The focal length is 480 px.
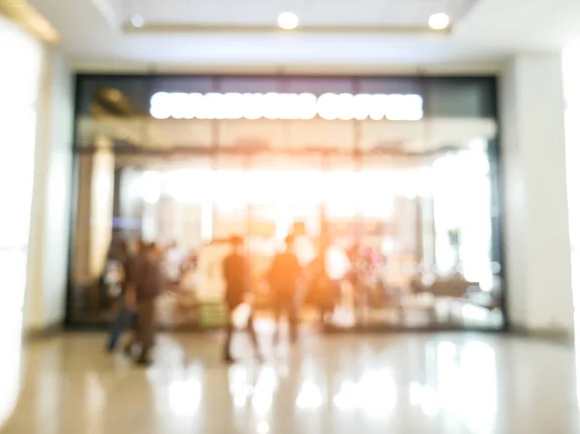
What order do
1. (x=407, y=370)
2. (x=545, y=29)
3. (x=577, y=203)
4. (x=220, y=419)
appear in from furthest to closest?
(x=577, y=203) > (x=545, y=29) > (x=407, y=370) > (x=220, y=419)

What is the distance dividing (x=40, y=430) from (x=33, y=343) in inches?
169

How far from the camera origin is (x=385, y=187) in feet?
29.9

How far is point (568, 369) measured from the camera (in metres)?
5.97

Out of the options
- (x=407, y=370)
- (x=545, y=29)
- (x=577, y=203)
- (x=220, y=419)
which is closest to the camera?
(x=220, y=419)

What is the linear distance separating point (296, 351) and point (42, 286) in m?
4.28

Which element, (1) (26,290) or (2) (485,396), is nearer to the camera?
(2) (485,396)

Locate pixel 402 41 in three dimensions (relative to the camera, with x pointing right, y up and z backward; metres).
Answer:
(1.81, 2.83, -7.80)

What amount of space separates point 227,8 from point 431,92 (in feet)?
13.8

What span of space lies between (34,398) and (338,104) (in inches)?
267

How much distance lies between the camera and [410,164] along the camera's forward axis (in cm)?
913

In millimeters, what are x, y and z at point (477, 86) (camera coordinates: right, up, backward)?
(3553, 2479, -9170)

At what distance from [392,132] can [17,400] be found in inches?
284

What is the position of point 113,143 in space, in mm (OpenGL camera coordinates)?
(-3275, 1367, -9032)

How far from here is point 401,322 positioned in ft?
29.1

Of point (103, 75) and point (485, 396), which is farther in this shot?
point (103, 75)

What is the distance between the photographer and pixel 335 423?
4.08 metres

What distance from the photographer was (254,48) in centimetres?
808

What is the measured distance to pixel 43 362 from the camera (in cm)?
636

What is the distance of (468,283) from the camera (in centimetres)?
889

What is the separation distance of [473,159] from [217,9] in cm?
530

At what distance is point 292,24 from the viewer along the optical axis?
7.51 m

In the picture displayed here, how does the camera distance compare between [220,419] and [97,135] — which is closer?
[220,419]
